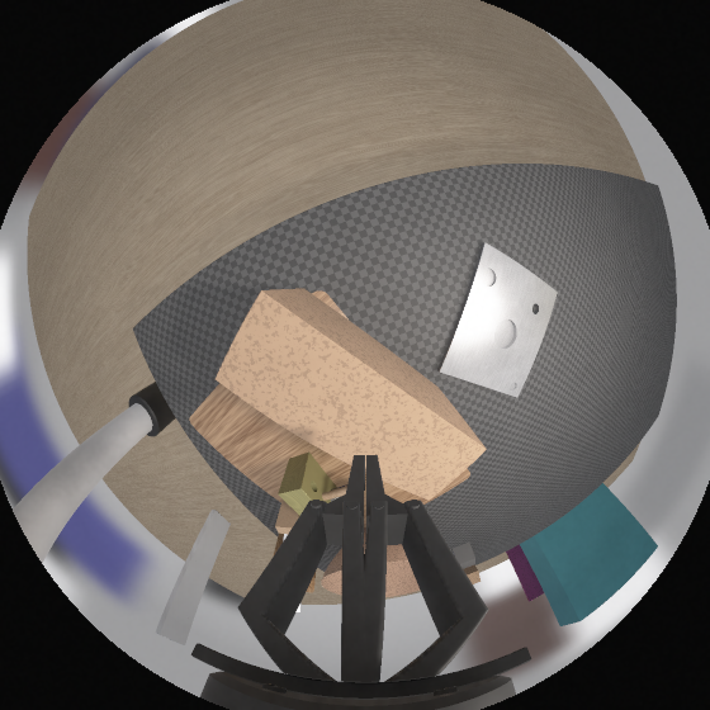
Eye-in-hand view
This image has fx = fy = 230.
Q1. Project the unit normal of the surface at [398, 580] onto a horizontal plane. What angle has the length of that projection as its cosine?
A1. Around 25 deg.

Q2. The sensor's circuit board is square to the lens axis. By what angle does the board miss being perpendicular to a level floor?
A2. Around 74 deg.

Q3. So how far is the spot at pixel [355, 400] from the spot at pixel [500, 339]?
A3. Around 0.251 metres.

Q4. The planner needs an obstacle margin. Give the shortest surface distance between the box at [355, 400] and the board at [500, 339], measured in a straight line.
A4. Around 0.017 metres.

